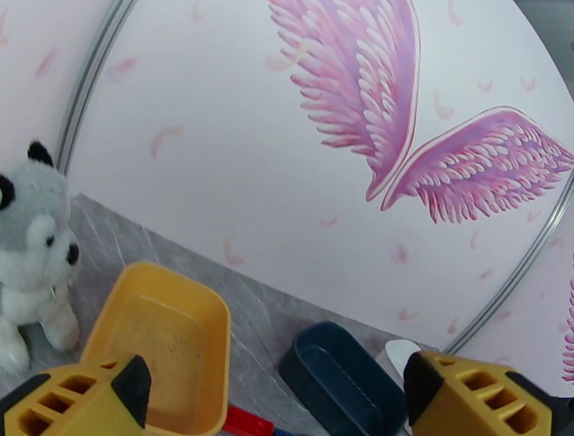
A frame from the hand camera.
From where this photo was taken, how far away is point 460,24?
42.0 centimeters
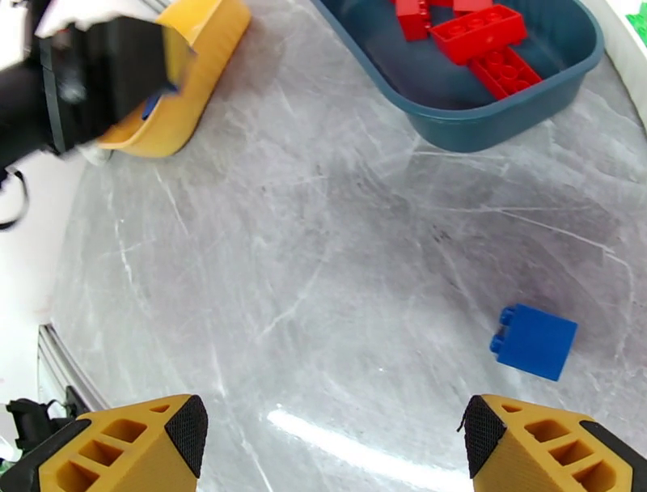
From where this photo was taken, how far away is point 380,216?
22.6 centimeters
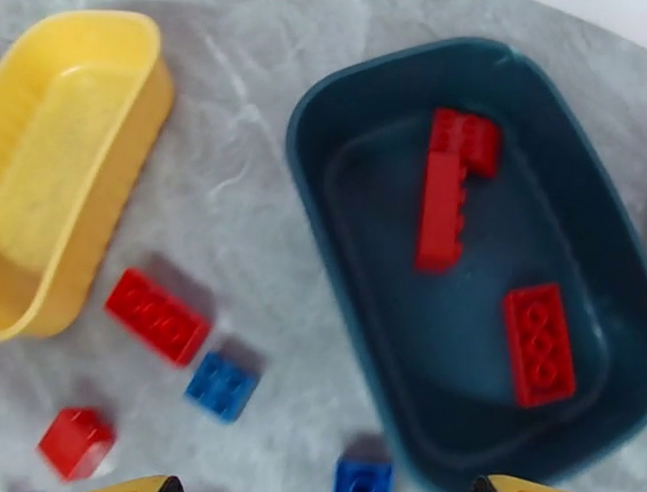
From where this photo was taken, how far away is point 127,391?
28.6 centimeters
